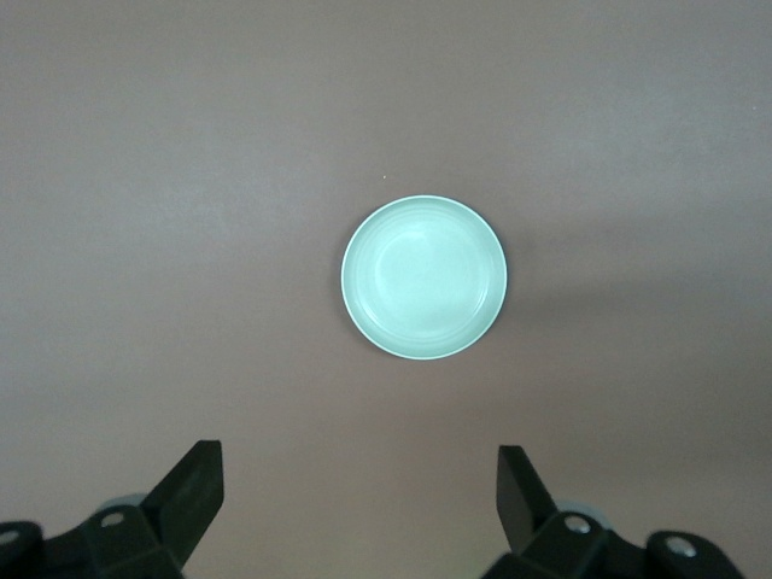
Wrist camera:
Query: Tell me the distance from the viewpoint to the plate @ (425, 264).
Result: 0.530 meters.
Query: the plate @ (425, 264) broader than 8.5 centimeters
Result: Yes.
